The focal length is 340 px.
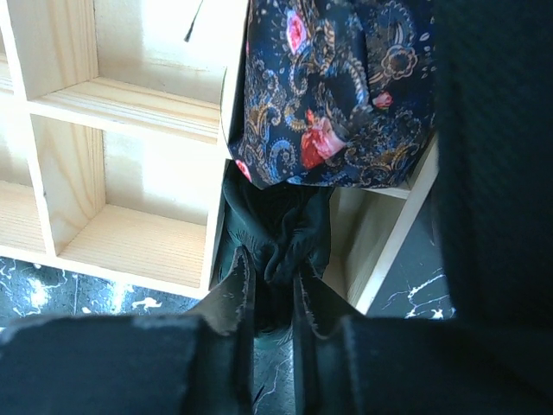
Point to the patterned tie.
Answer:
(337, 95)

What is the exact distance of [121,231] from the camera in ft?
0.65

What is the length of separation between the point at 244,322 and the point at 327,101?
60mm

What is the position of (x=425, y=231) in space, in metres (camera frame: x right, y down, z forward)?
(0.087, 0.012, 0.200)

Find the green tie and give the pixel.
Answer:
[276, 233]

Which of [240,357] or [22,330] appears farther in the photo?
[240,357]

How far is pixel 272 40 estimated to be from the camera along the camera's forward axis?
0.10 metres

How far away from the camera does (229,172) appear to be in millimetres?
142

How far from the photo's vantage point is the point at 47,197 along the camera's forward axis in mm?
159

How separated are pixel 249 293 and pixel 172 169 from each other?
0.427 feet

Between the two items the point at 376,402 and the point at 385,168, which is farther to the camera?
the point at 385,168

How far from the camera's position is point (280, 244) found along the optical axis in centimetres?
12.3

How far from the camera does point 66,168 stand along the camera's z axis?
0.554 ft

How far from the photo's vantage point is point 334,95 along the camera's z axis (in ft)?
0.27

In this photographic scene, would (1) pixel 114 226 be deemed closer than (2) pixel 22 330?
No

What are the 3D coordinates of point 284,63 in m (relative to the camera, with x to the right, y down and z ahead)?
(0.001, -0.044, 0.101)

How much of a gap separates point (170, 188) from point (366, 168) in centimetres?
13.1

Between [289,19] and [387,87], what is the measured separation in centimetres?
3.7

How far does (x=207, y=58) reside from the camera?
0.18 metres
